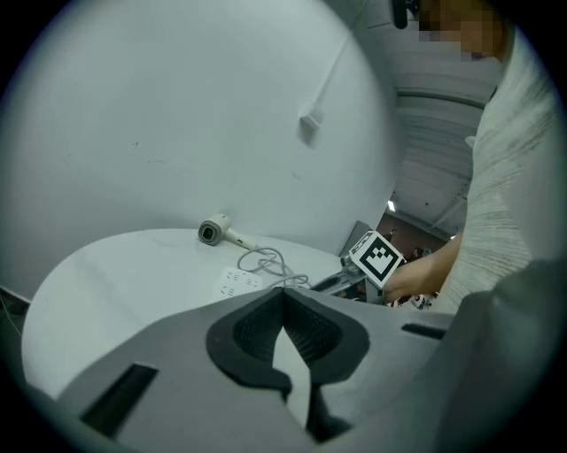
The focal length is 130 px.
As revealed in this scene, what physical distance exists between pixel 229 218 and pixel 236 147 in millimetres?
249

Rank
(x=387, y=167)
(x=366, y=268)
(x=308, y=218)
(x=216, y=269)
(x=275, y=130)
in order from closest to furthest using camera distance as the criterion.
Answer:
1. (x=366, y=268)
2. (x=216, y=269)
3. (x=275, y=130)
4. (x=308, y=218)
5. (x=387, y=167)

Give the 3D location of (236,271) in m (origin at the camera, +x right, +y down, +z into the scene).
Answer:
(-0.101, 0.098, 0.268)

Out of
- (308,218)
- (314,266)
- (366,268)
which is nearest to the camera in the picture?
(366,268)

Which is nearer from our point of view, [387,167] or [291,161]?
[291,161]

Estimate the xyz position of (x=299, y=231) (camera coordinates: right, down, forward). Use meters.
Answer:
(0.090, 0.036, 0.774)

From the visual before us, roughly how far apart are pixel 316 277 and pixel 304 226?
0.370m

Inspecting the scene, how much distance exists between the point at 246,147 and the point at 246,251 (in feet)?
1.182

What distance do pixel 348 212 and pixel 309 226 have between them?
1.533 ft

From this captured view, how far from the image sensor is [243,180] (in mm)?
464

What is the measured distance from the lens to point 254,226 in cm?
57.9

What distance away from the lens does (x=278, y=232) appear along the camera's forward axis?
2.231 feet

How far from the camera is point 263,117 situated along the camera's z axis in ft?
1.293

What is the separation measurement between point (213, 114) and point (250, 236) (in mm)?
468

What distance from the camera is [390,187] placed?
151.6 cm

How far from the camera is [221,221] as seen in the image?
1.311ft

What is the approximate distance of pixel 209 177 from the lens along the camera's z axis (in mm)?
391

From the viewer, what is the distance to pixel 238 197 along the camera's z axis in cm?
48.1

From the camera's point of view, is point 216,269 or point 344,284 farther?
point 216,269

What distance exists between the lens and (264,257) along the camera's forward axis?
0.445m

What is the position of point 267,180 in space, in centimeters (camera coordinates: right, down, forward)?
(-6.3, -18.3, 52.0)

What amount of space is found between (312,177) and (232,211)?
0.421 meters

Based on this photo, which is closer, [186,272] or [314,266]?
[186,272]
